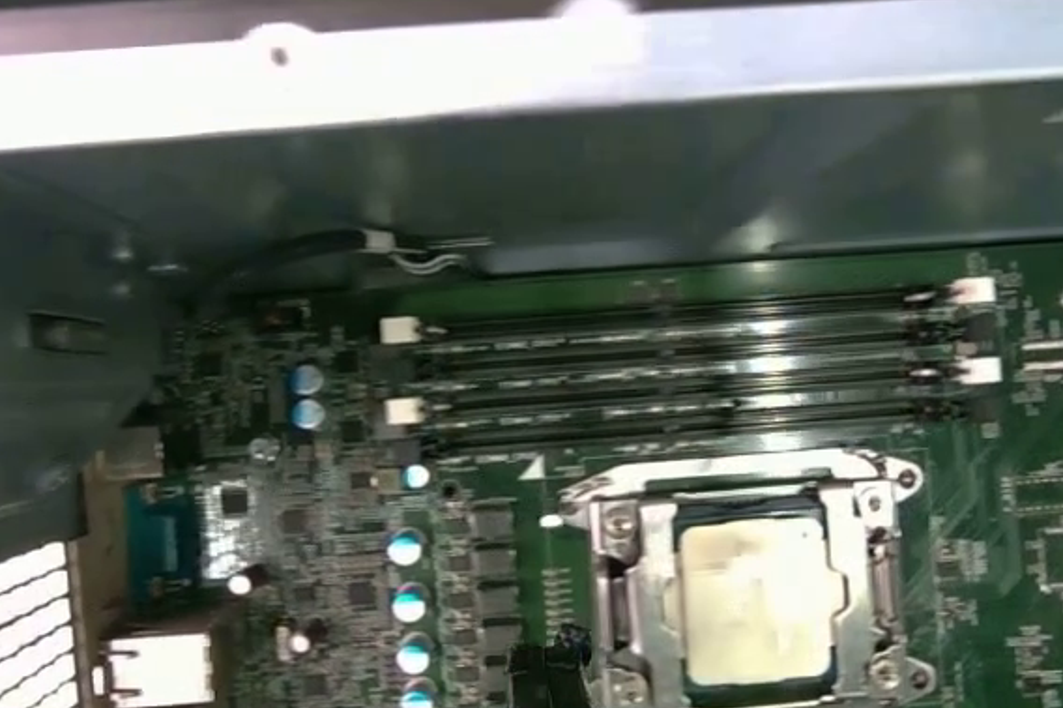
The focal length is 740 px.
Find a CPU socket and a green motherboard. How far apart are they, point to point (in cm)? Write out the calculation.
CPU socket: pixel (749, 581), depth ≈ 19.8 cm
Green motherboard: pixel (386, 446), depth ≈ 18.7 cm
Gap in the image plane ≈ 10.2 cm
Depth gap = 19.8 − 18.7 = 1.1 cm
Total distance = √(gap in the image plane² + depth gap²) = √(10.2² + 1.1²) = 10.3 cm
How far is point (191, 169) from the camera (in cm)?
10.2
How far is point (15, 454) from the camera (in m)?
0.122
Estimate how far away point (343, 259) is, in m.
0.172
